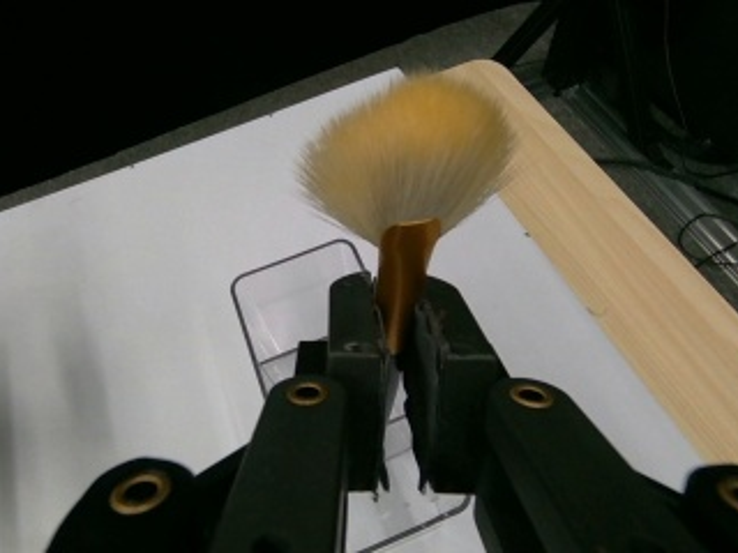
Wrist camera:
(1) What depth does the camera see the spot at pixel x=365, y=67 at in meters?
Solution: Roughly 1.349 meters.
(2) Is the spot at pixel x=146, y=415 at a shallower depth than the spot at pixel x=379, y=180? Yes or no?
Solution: no
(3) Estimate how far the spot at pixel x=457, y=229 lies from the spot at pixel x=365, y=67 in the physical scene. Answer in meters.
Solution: The distance is about 1.112 meters.
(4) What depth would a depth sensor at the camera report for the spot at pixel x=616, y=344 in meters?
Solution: Somewhere near 0.357 meters.
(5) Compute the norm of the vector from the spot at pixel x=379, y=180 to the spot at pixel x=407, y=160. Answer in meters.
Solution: Best guess: 0.006 meters.
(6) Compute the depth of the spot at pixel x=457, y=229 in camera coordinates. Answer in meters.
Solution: I'd say 0.373 meters.
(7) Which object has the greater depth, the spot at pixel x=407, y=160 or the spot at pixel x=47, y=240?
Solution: The more distant is the spot at pixel x=47, y=240.
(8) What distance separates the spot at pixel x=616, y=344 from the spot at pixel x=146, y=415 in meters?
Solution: Around 0.318 meters, point to point.
